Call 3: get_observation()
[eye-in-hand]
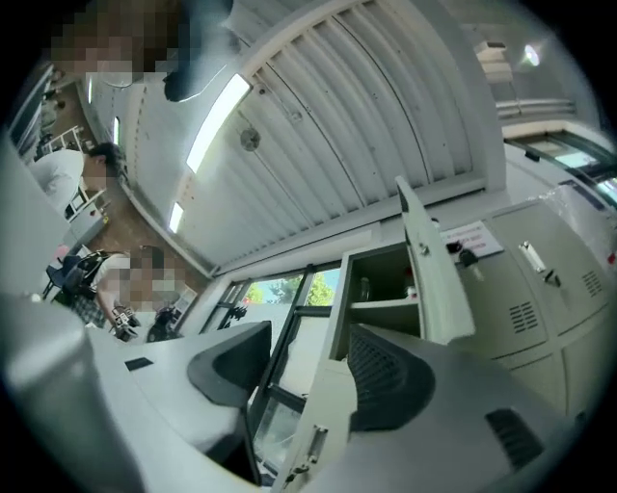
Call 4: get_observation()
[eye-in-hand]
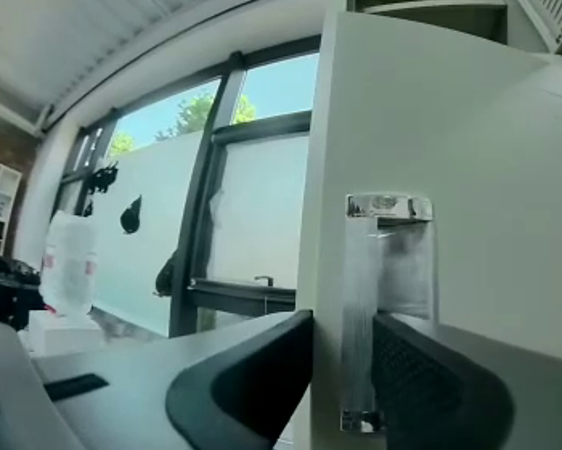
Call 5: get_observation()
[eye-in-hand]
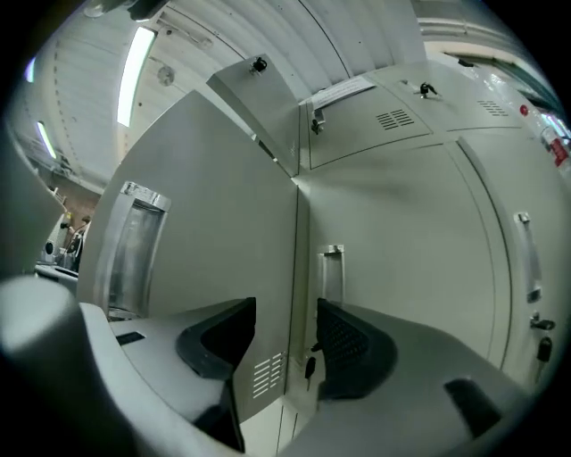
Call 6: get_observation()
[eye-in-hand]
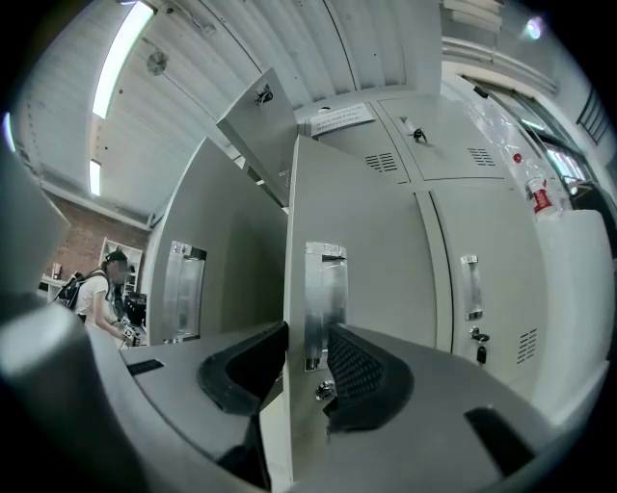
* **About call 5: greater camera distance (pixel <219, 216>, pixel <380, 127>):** Pixel <380, 127>.
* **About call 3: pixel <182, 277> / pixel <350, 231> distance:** 15 ft.
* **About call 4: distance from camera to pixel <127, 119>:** 7 ft.
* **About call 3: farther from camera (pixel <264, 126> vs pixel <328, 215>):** Pixel <328, 215>.
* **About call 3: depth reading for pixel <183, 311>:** 10 ft.
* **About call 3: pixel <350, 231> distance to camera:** 5 ft.
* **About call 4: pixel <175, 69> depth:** 6 ft.
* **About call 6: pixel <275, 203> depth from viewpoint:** 1 ft.
